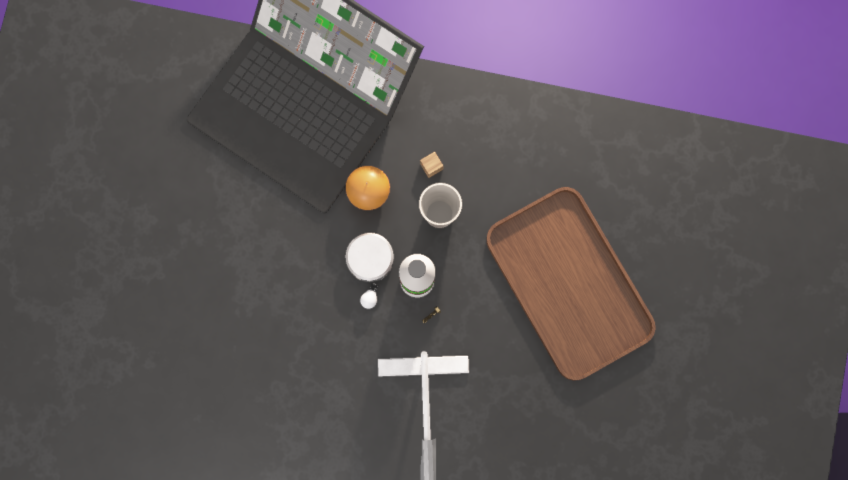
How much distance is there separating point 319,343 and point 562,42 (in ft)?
4.440

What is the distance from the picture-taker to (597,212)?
7.266ft

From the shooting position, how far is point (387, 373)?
2.157m

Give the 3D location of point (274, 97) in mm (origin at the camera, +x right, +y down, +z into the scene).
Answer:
(-273, -261, 2231)

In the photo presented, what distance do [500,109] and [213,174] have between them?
0.538m

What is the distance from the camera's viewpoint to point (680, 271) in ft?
7.214

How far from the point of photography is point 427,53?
3189mm

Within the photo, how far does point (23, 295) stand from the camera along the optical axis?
2188 millimetres

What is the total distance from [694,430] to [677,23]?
1.398m

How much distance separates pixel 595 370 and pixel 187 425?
727 millimetres

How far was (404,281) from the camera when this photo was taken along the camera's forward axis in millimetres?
2067

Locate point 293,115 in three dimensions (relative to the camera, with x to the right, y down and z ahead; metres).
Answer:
(-0.238, -0.227, 2.226)

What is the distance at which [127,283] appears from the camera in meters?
2.192

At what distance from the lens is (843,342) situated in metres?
2.181
